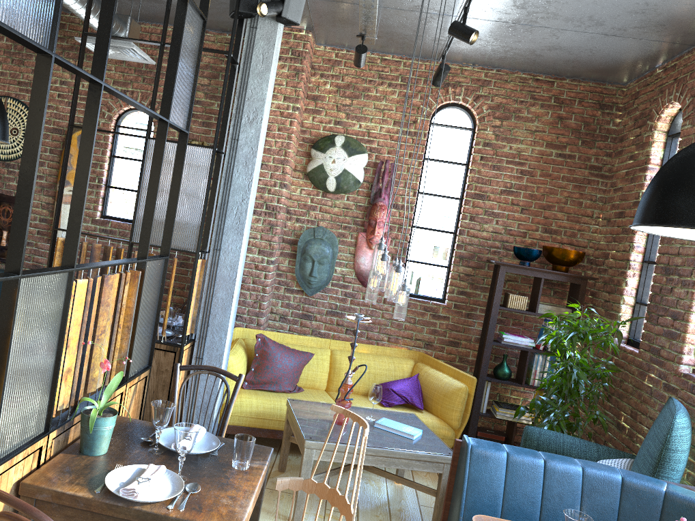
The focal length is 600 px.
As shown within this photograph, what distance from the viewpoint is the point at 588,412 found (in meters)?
4.31

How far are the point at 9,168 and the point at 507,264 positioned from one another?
15.2ft

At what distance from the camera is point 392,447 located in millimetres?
3592

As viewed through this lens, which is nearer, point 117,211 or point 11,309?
point 11,309

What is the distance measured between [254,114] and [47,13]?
89.5 inches

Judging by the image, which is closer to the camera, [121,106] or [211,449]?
[211,449]

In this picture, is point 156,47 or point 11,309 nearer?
point 11,309

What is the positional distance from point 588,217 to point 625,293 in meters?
0.90

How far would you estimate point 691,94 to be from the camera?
418cm

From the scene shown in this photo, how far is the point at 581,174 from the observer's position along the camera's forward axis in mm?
5352

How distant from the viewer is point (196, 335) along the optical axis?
395cm

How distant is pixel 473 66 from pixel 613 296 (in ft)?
7.32

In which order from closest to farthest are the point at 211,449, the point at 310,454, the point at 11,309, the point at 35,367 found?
the point at 11,309 → the point at 35,367 → the point at 211,449 → the point at 310,454

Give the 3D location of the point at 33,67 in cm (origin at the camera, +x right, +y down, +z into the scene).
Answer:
(-297, -183, 541)

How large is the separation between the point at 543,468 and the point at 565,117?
341 cm

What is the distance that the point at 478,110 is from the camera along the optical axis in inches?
210

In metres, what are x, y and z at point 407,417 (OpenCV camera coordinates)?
(0.41, 1.09, 4.25)

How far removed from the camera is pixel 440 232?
553cm

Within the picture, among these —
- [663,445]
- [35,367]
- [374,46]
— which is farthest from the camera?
[374,46]

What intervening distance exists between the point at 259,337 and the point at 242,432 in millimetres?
729

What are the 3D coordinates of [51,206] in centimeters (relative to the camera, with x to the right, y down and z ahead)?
(-280, -51, 546)

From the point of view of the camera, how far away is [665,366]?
3961 mm

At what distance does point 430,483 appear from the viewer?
14.8 feet
